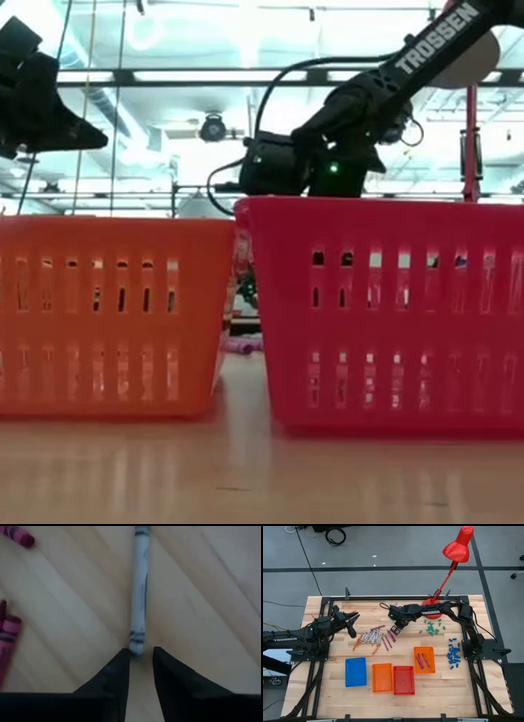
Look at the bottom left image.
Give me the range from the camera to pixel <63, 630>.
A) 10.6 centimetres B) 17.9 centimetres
A
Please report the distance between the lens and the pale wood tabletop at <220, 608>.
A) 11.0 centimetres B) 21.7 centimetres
A
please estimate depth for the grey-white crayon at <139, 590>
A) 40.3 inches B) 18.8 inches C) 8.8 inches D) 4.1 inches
D
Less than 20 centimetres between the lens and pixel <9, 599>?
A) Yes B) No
A
